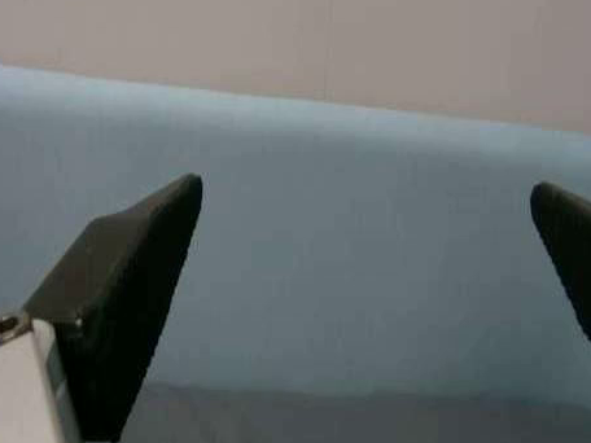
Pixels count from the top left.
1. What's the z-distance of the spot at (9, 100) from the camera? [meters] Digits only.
0.362
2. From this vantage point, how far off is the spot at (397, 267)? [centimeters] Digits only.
38.1
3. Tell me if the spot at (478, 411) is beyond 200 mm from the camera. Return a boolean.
True
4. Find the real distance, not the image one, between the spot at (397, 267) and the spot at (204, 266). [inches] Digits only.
6.9
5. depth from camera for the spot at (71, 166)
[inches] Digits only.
14.5
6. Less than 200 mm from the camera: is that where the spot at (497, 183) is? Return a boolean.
False
